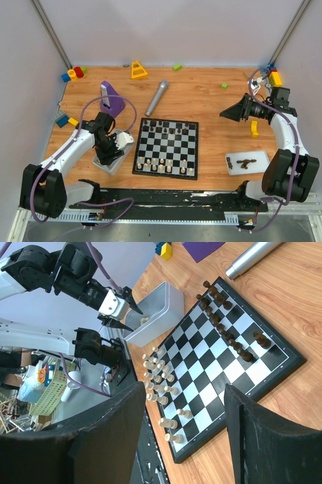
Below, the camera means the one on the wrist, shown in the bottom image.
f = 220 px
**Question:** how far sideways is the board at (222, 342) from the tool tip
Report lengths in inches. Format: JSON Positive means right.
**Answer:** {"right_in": 2.5}

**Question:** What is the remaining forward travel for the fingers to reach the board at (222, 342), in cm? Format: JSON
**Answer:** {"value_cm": 20.8}

